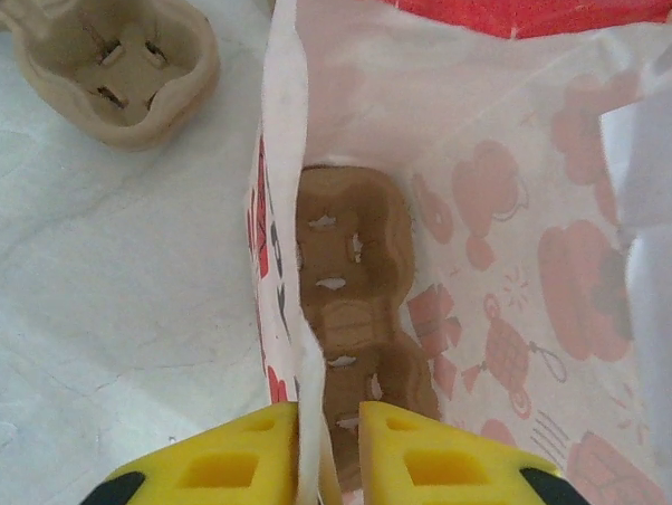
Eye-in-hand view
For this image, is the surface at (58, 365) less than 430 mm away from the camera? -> Yes.
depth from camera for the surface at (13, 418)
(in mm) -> Roughly 294 mm from the viewpoint.
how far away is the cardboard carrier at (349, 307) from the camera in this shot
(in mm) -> Around 297 mm.
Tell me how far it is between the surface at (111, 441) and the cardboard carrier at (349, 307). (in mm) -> Roughly 195 mm in a straight line.
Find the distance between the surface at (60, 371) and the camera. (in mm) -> Somewhere near 301 mm.
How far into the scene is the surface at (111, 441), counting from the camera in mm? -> I'd estimate 304 mm.
